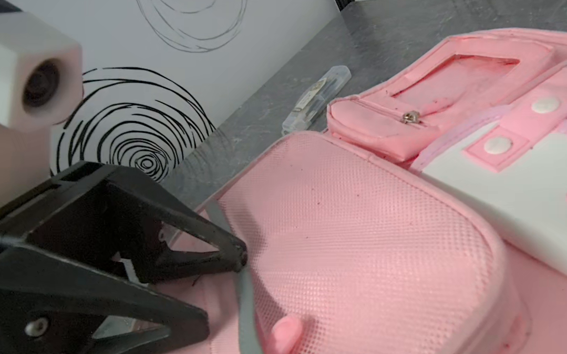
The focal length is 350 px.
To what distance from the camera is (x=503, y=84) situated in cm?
22.5

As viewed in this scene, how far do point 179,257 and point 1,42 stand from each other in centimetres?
11.7

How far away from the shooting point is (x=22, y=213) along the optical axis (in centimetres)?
18.1

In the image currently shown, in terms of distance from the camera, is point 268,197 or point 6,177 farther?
point 268,197

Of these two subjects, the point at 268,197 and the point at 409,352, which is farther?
the point at 268,197

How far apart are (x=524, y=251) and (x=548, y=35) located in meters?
0.204

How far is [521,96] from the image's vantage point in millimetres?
190

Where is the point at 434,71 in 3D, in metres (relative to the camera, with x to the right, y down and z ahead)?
(0.130, -0.084, 0.294)

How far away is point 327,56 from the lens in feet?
2.195

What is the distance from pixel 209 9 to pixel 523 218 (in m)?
0.735

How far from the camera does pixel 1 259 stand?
0.153 m

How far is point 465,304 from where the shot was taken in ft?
0.331

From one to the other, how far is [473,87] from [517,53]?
4.3 cm

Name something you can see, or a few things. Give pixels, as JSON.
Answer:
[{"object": "small clear case", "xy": [318, 98]}]

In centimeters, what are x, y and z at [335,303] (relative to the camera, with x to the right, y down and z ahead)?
(2.1, 4.9, 13.7)

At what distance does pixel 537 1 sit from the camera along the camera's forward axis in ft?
1.351

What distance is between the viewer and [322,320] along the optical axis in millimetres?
135

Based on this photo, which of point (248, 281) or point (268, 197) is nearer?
point (248, 281)
